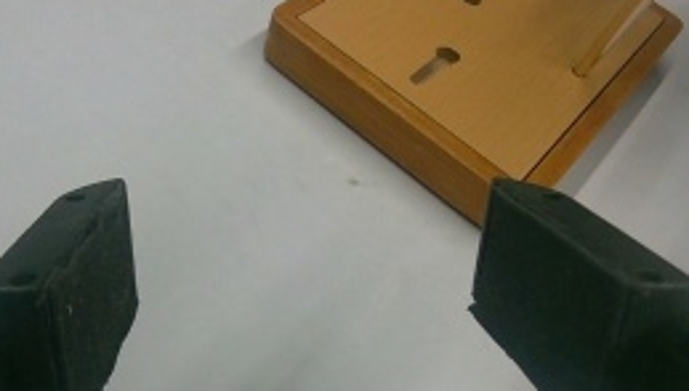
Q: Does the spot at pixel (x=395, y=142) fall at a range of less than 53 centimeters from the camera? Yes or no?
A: yes
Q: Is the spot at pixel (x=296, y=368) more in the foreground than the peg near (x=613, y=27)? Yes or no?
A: yes
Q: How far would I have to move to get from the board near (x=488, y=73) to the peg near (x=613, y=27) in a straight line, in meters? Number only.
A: 0.056
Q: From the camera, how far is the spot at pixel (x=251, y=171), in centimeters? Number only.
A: 20.2
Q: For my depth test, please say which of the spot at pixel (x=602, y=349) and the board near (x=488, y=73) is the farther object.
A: board near (x=488, y=73)
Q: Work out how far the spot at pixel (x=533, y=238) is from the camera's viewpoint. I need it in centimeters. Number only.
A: 9.3
